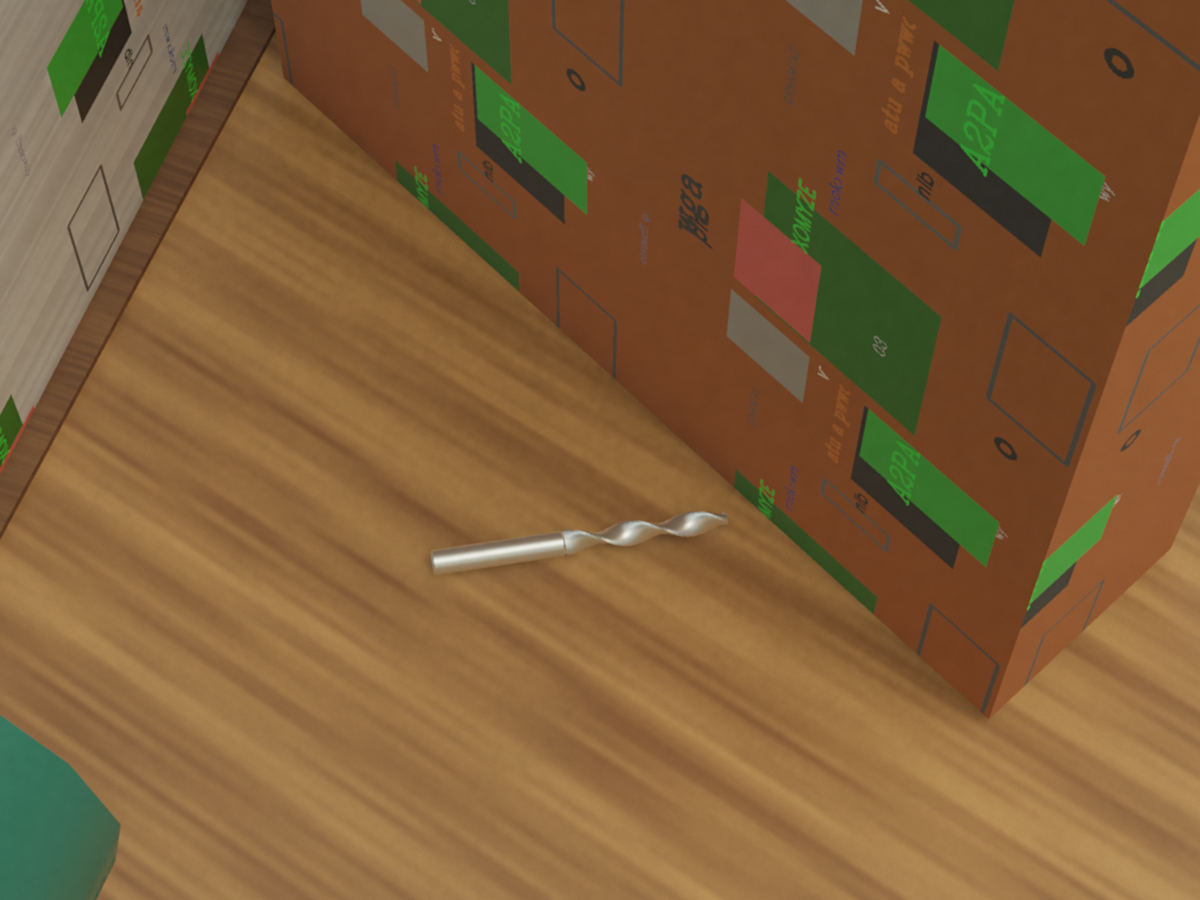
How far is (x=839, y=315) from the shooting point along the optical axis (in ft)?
1.42

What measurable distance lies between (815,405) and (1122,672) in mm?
87

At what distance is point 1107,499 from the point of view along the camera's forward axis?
1.434 ft

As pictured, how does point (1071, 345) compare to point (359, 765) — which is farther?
point (359, 765)

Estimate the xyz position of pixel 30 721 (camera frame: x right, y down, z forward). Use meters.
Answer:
(-0.108, 0.051, 0.492)

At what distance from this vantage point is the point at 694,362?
492mm

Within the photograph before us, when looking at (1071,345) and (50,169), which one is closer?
(1071,345)

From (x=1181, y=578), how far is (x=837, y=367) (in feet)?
0.34

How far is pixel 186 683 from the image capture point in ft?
1.63

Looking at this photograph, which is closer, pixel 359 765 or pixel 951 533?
pixel 951 533

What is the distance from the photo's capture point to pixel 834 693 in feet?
1.63

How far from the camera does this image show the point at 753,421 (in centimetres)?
48.8

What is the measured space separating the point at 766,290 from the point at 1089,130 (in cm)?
11.1

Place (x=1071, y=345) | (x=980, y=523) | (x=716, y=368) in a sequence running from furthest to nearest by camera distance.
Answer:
(x=716, y=368), (x=980, y=523), (x=1071, y=345)

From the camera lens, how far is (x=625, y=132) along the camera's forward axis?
0.45 meters

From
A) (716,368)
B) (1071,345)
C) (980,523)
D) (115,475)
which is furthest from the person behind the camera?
(115,475)

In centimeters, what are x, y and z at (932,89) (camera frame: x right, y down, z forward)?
(4.7, -5.1, 36.8)

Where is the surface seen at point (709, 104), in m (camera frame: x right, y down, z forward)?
(0.018, -0.056, 0.422)

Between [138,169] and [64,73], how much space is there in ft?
0.18

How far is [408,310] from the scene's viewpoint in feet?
1.76

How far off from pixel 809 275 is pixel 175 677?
5.93 inches

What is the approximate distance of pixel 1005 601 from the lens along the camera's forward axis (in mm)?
454

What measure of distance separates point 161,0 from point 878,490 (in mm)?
178
